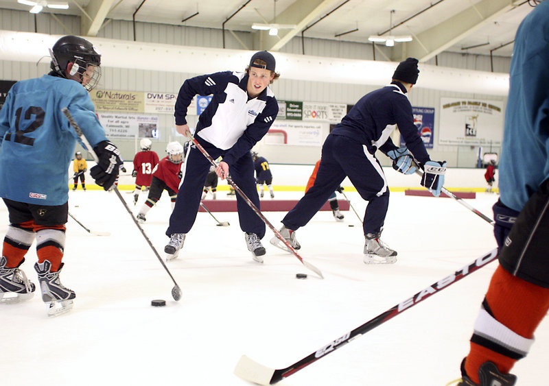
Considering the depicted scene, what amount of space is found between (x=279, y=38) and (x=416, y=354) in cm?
1143

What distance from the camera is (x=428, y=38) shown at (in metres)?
13.0

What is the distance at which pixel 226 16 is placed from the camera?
12852mm

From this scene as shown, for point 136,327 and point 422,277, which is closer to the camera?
point 136,327

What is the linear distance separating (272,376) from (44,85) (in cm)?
130

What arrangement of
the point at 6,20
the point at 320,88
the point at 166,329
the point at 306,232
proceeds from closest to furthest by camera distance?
the point at 166,329, the point at 306,232, the point at 6,20, the point at 320,88

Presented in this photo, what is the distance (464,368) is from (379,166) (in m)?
2.09

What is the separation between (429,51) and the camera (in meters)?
13.0

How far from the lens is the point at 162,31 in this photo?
13320 millimetres

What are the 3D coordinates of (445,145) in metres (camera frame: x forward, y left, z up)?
(16.31, -5.50, 1.55)

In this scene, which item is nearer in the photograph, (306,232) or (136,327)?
(136,327)

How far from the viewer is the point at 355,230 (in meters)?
4.58

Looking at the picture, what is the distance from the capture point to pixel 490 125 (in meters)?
16.9

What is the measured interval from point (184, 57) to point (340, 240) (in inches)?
325

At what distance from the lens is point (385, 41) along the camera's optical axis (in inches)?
533

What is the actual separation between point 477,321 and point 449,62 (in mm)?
16779

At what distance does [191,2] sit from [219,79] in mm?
9855

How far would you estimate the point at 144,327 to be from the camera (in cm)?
164

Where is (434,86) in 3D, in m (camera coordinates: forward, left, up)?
(13.06, -4.12, 2.75)

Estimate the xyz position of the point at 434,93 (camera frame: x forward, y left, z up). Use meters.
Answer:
(16.25, -5.15, 3.20)

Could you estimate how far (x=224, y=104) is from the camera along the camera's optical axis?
2834mm

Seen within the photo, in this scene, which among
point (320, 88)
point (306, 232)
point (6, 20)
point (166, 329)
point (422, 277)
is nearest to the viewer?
point (166, 329)

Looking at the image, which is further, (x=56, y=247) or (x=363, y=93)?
(x=363, y=93)
